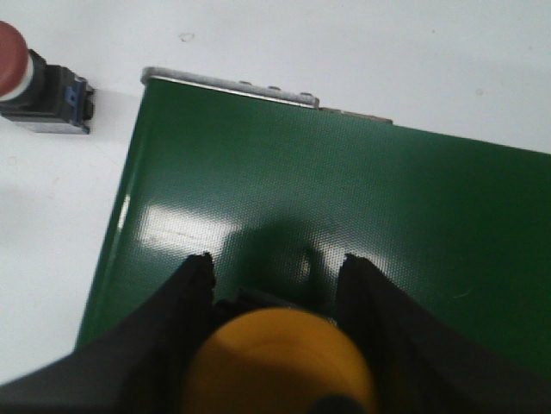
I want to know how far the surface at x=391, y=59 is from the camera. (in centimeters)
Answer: 25.8
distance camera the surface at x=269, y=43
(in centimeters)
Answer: 26.0
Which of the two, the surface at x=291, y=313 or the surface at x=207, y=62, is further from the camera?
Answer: surface at x=207, y=62
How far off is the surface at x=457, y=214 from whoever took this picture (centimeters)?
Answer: 17.6
